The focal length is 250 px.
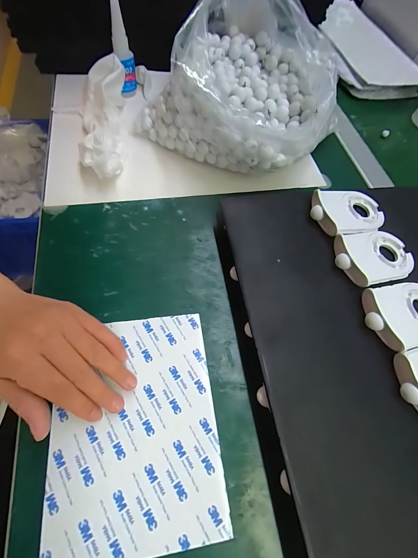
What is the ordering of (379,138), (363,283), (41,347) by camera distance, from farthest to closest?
(379,138)
(363,283)
(41,347)

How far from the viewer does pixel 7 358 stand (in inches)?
6.16

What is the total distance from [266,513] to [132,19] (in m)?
0.671

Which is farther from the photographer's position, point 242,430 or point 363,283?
point 363,283

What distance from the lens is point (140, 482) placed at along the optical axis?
19.4 centimetres

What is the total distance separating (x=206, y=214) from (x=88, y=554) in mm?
318

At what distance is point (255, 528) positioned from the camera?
195 millimetres

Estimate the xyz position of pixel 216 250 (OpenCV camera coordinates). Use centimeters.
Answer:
(0.7, -3.4, 30.0)

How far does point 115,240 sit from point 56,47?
34.2 cm

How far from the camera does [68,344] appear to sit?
184 millimetres

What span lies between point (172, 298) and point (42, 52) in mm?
443

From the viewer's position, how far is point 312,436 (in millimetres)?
206

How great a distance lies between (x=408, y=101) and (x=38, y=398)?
0.758 meters

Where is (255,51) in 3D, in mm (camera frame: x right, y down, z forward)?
(65, -327, 366)

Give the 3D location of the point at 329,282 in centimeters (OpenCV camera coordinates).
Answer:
(12.2, 0.3, 26.7)

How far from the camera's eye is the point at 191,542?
18.4 cm

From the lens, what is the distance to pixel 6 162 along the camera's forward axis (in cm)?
55.1

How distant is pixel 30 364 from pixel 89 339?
43mm

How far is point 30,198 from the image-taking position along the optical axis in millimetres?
636

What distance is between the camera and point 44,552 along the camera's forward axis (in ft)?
0.550

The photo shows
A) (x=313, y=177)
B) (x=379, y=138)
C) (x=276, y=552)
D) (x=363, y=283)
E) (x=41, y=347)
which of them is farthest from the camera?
(x=379, y=138)

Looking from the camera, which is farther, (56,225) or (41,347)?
(56,225)
